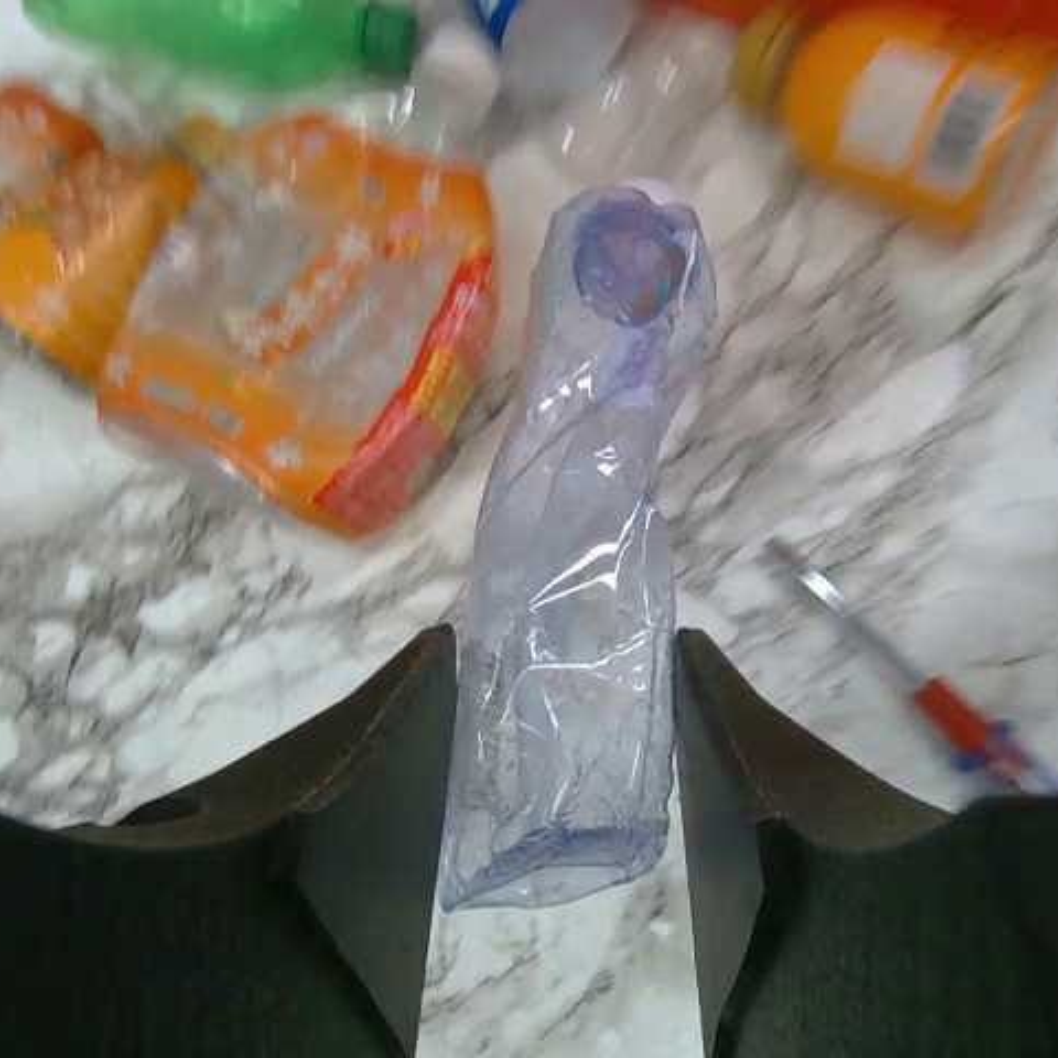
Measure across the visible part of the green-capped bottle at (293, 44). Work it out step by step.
Actual size ≈ 13.3 cm
Edges: (98, 44), (415, 44)
Size in the image = 415 − 98 = 317 px
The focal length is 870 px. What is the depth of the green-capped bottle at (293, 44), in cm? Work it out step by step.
Depth = focal length × actual size ÷ size in the image = 870 × 13.3 ÷ 317 = 36.5 cm
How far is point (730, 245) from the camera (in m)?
0.35
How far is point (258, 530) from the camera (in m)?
0.34
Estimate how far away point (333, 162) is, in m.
0.32
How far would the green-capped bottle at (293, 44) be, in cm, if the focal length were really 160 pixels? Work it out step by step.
Depth = focal length × actual size ÷ size in the image = 160 × 13.3 ÷ 317 = 6.7 cm
